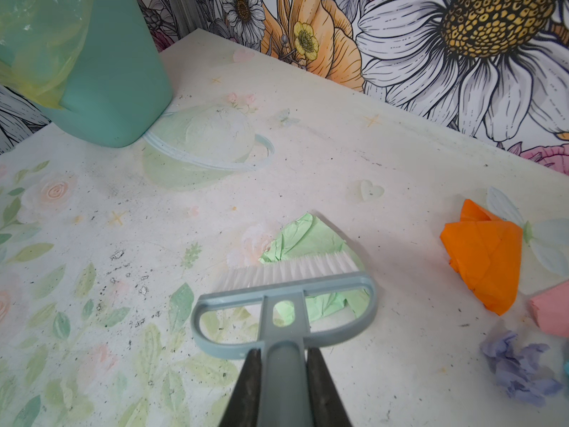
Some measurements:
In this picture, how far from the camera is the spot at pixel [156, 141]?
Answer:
Estimated at 433 millimeters.
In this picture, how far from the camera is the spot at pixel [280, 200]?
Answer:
Estimated at 344 millimeters.
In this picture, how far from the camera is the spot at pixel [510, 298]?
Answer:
Estimated at 244 millimeters.
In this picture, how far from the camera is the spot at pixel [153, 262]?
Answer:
Estimated at 315 millimeters.
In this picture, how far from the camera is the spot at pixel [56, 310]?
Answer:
Estimated at 294 millimeters.
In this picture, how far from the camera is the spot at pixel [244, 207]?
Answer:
Estimated at 344 millimeters.
